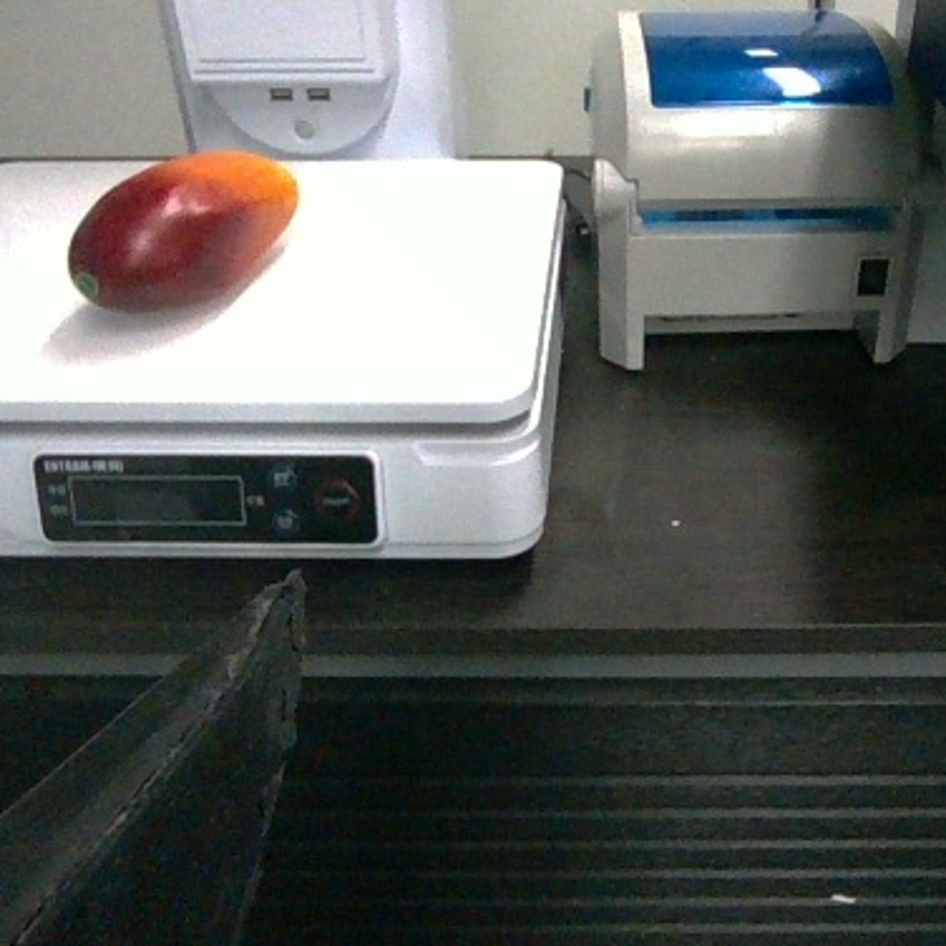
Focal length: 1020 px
At full length, the mango at (182, 227) measures close to 4.1 in.
Side to side, the width of the mango at (182, 227) is about 2.5 in.
